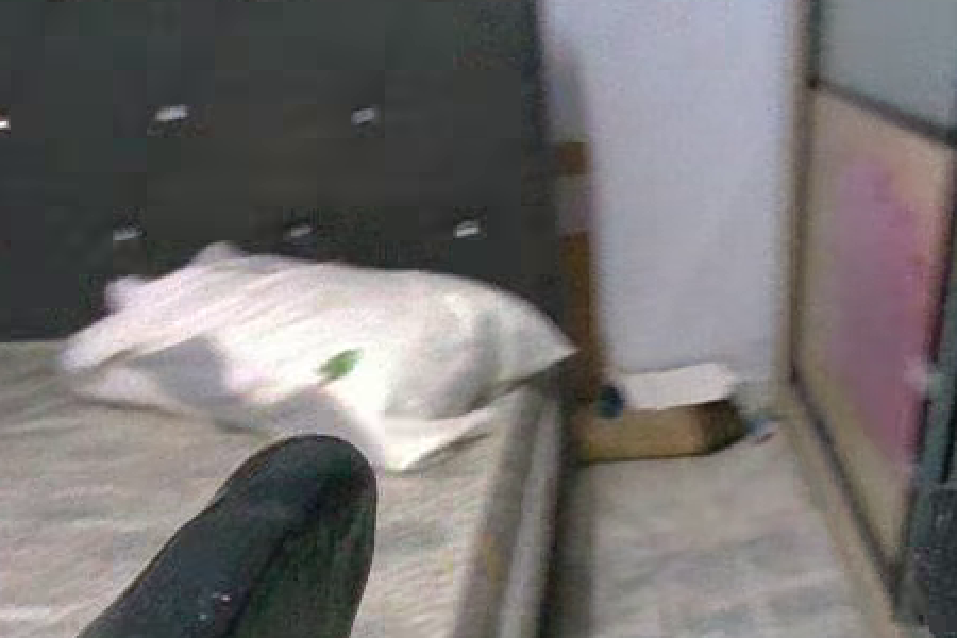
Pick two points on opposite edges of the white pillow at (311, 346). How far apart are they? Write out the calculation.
Actual size ≈ 54.9 cm
Endpoints: (108, 298), (499, 391)
Size in pixels = sqrt((499 - 108)^2 + (391 - 298)^2) = 402 px
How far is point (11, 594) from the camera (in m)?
0.790
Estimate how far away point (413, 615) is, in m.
0.741
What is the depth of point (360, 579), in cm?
10.2
